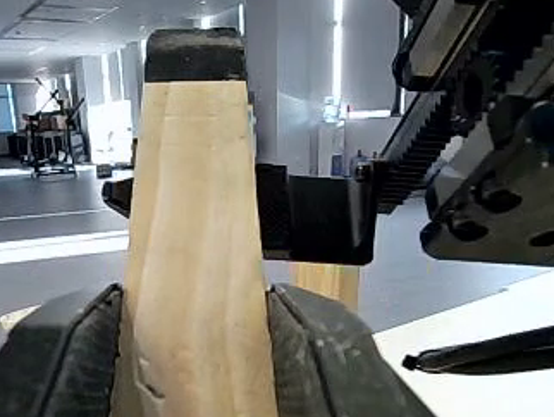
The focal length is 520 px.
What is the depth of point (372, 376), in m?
0.068
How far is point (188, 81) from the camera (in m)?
0.123
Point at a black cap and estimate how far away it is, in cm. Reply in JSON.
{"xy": [195, 59], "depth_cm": 12.6}
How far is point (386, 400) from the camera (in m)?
0.064
